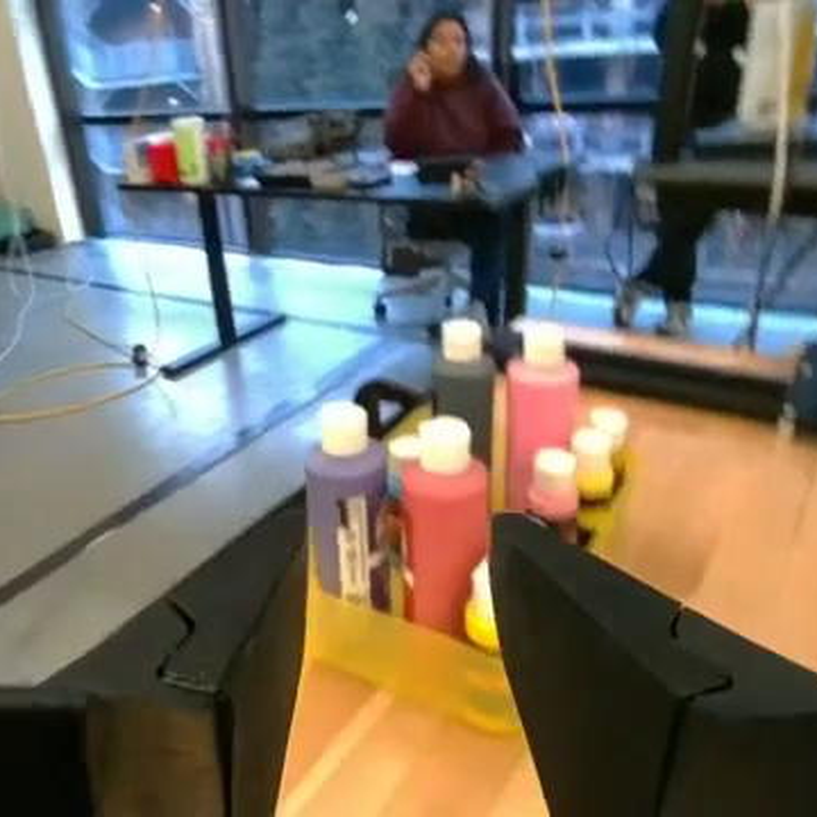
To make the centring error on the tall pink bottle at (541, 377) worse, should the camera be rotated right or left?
left
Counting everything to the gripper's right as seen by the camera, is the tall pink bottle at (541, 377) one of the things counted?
yes
